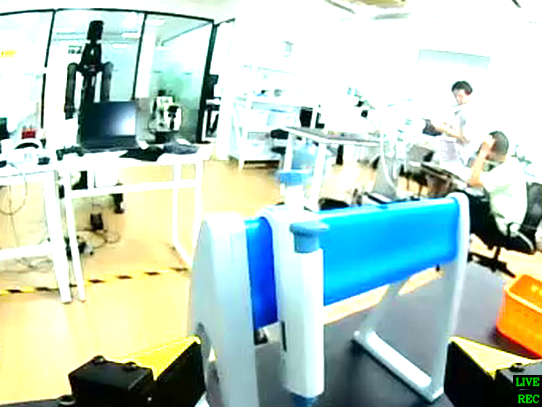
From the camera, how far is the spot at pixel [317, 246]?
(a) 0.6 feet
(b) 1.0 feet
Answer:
(a)
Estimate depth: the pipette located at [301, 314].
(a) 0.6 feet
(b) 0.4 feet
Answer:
(a)
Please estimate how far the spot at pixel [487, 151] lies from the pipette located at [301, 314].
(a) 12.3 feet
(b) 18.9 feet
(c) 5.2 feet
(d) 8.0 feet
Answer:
(d)
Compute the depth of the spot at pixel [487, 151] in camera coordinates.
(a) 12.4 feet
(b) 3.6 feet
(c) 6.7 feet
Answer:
(c)
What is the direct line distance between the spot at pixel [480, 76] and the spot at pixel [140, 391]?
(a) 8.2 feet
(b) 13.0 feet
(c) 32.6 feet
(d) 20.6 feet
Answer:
(d)
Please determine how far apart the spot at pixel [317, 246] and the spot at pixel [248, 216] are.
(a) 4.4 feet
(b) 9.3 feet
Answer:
(b)
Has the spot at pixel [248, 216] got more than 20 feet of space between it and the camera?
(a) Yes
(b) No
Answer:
(b)
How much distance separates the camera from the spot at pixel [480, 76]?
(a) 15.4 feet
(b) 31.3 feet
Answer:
(a)
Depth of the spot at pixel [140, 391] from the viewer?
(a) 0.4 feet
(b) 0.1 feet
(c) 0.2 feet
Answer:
(c)
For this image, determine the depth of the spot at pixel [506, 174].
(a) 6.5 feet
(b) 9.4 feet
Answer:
(a)
